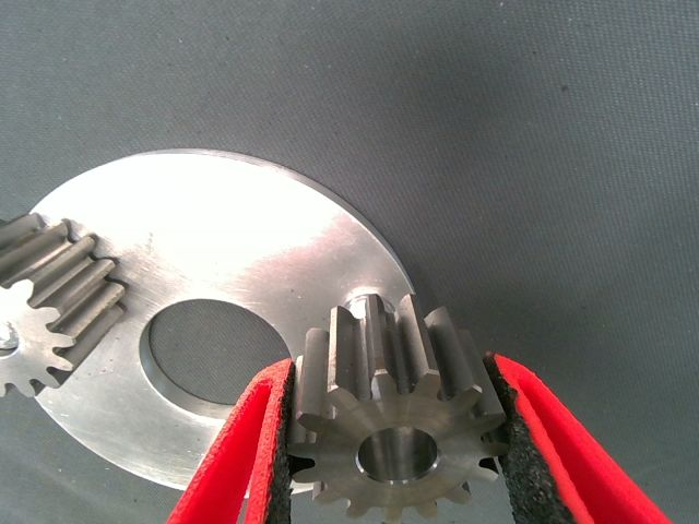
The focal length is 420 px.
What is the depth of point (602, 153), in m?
0.111
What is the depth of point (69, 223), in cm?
11.3
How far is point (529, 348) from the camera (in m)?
0.141
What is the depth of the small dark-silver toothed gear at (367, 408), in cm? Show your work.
Physical size: about 3.7 cm
Endpoints: (295, 406), (502, 412)
Apparent size = sqrt((502 - 295)^2 + (412 - 406)^2) = 207 px
Depth = focal length * physical size / apparent size = 420 * 3.7 / 207 = 7.5 cm
